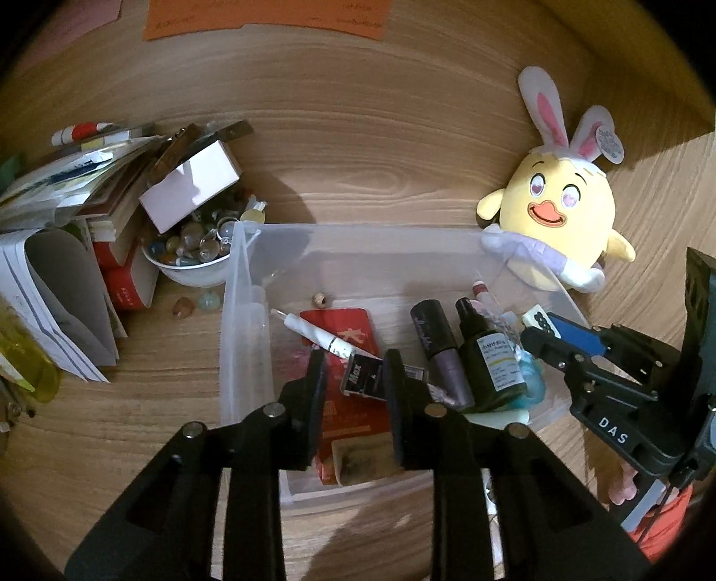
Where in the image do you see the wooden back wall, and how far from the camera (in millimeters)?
(358, 111), 218 millimeters

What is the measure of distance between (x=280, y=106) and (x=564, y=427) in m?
0.388

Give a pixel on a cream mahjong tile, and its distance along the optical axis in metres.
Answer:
(539,317), 0.169 metres

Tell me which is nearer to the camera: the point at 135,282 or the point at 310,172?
the point at 135,282

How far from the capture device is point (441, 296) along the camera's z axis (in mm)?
263

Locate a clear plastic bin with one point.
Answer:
(358, 229)

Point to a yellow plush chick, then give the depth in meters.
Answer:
(554, 219), 0.234 meters

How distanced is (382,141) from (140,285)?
256 mm

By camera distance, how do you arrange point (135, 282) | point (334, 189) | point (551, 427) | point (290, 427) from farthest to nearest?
point (334, 189) → point (551, 427) → point (135, 282) → point (290, 427)

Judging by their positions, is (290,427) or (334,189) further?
(334,189)

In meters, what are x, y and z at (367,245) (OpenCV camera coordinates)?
(0.007, -0.032, 0.196)

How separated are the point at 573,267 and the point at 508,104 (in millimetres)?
203

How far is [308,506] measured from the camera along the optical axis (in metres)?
0.123

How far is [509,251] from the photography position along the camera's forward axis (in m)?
0.247

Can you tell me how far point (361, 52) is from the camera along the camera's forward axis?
173 millimetres

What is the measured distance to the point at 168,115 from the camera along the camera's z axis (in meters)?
0.159

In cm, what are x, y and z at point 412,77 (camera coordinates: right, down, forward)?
(5.2, -20.2, 20.1)

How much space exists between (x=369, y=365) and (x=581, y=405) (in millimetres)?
128

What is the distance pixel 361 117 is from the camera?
223 millimetres

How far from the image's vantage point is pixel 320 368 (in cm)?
10.4

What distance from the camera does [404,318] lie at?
9.25 inches
